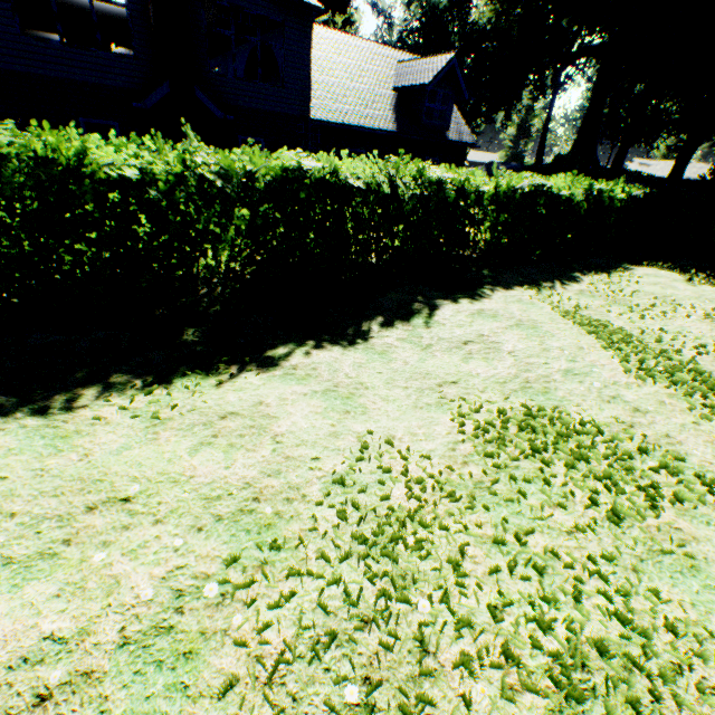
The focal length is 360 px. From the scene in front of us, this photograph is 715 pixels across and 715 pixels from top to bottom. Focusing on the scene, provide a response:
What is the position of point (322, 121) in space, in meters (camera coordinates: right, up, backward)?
(-1.49, 10.00, -15.13)

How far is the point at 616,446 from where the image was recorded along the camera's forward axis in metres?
3.88

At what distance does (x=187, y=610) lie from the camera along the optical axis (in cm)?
231

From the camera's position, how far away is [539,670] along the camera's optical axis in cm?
212

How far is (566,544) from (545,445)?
1102mm

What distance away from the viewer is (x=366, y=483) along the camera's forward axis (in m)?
3.19

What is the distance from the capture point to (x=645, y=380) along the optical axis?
195 inches

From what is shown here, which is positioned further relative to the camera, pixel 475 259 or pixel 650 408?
pixel 475 259

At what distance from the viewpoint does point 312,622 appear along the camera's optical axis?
2.28 meters

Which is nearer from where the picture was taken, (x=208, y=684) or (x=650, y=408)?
(x=208, y=684)

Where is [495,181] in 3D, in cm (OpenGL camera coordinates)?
(350, 447, -908)

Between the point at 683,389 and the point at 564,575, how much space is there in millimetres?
3902

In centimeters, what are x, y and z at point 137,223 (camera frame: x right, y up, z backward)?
(-317, 193, -517)

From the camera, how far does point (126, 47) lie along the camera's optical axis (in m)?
21.6

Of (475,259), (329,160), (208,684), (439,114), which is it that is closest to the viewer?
(208,684)

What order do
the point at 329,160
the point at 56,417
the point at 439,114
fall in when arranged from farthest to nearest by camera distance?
the point at 439,114 → the point at 329,160 → the point at 56,417

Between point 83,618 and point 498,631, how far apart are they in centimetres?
260

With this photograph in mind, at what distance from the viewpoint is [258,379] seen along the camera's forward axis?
15.5 ft

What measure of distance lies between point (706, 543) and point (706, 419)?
219cm

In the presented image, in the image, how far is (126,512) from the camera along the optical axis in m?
2.88

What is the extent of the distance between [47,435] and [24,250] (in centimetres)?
302

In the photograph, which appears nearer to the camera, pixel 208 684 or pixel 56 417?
pixel 208 684

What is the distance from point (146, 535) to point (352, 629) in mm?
1675
